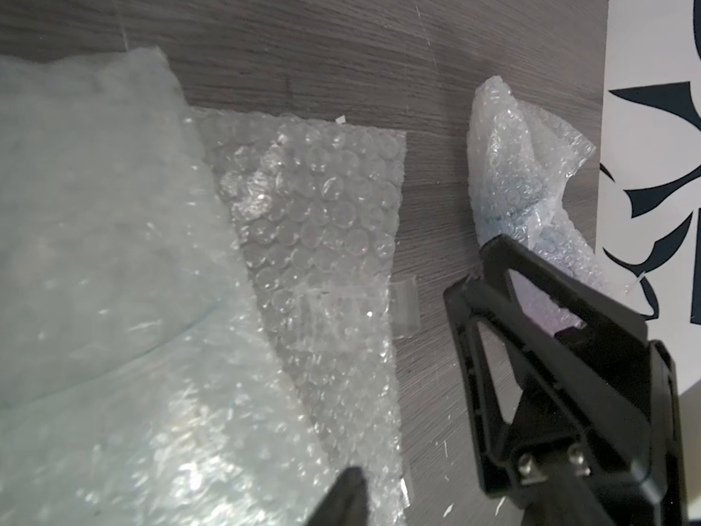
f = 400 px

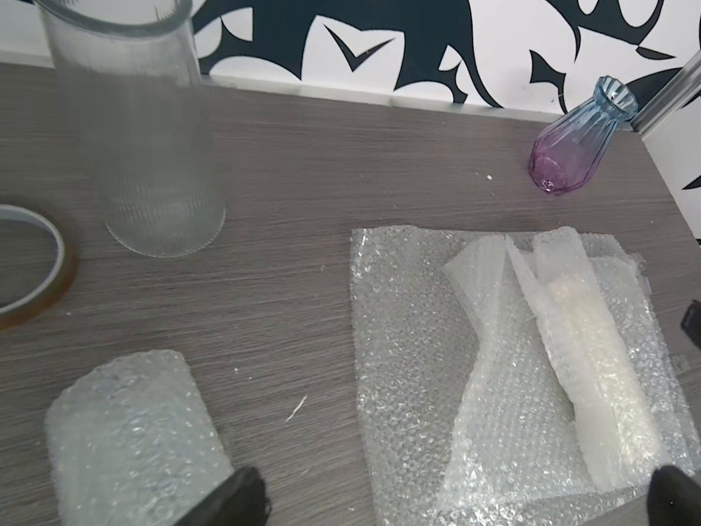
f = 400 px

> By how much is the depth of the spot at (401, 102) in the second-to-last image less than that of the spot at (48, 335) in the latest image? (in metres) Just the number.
0.099
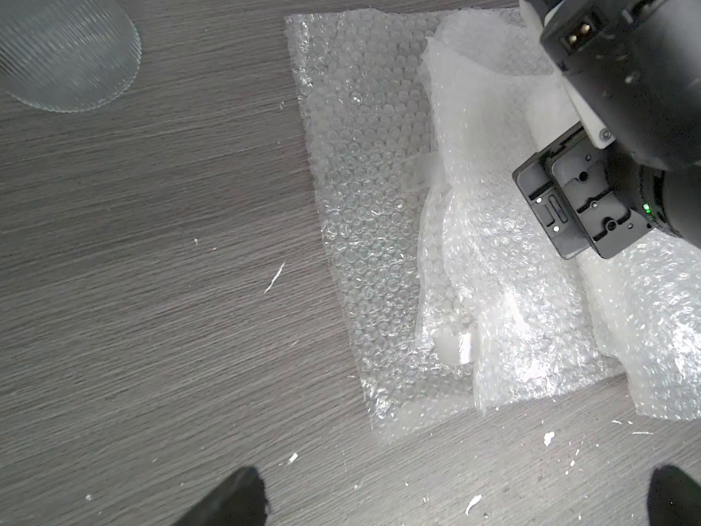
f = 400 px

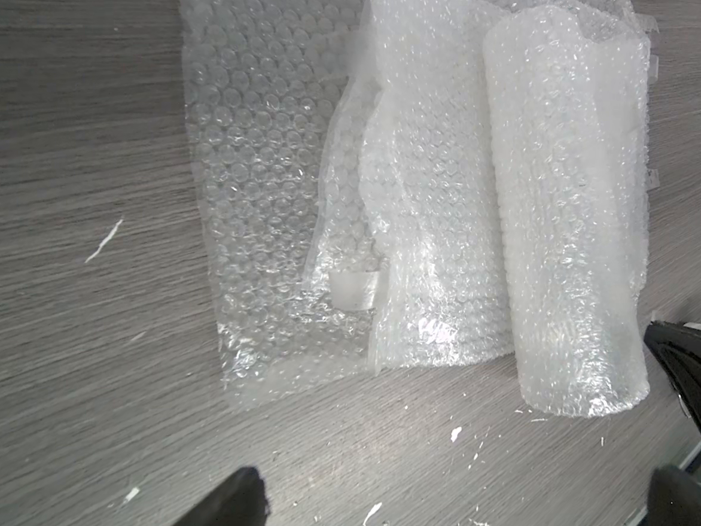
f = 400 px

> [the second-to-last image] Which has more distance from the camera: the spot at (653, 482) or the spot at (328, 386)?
spot at (328, 386)
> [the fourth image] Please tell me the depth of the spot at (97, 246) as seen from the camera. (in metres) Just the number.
0.225
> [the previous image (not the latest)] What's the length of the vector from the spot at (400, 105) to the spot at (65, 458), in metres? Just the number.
0.312
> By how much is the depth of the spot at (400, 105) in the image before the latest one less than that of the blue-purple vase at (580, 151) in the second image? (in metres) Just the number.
0.142
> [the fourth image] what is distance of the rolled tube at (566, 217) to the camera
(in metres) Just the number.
0.241
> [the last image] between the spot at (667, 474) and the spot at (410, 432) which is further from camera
spot at (410, 432)
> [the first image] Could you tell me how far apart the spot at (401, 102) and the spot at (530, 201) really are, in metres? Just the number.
0.110
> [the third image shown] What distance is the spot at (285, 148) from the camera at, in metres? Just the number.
0.325
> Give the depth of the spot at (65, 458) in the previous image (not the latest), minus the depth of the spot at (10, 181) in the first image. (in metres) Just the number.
0.156
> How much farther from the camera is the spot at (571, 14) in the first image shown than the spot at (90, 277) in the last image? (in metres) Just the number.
0.185
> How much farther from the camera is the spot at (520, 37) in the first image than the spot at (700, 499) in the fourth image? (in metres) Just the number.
0.275
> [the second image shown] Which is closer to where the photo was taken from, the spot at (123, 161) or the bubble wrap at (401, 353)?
spot at (123, 161)
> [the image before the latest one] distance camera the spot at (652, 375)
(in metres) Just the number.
0.249
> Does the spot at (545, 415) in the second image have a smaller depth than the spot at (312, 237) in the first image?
No.
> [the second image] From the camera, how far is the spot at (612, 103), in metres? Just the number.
0.424
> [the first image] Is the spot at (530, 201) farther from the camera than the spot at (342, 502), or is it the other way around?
spot at (530, 201)
